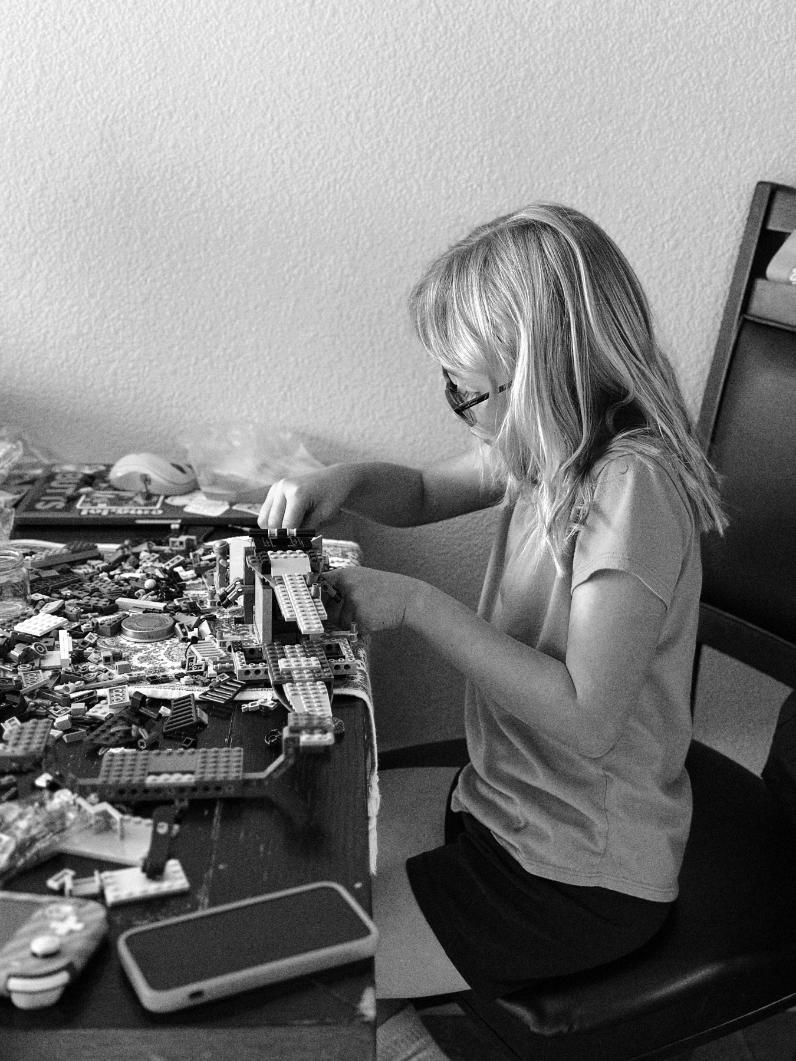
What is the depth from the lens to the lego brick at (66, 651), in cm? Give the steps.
Edges: (64, 629), (66, 669)
Actual size across the line of sight ≈ 3.7 cm
Size in the image = √((66 - 64)² + (669 - 629)²) = 40 px
Focal length ≈ 1010 px
Depth = focal length × actual size / size in the image = 1010 × 3.7 / 40 = 93.4 cm
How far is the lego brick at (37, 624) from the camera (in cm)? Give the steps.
Edges: (14, 631), (67, 619)
Actual size across the line of sight ≈ 5.2 cm
Size in the image = √((67 - 14)² + (631 - 619)²) = 54 px
Depth = focal length × actual size / size in the image = 1010 × 5.2 / 54 = 97.3 cm
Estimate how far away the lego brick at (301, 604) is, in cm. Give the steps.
Edges: (290, 574), (314, 635)
Actual size across the line of sight ≈ 5.8 cm
Size in the image = √((314 - 290)² + (635 - 574)²) = 66 px
Depth = focal length × actual size / size in the image = 1010 × 5.8 / 66 = 88.8 cm
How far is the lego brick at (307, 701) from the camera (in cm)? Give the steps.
Edges: (286, 698), (329, 698)
Actual size across the line of sight ≈ 3.6 cm
Size in the image = 329 - 286 = 43 px
Depth = focal length × actual size / size in the image = 1010 × 3.6 / 43 = 84.6 cm
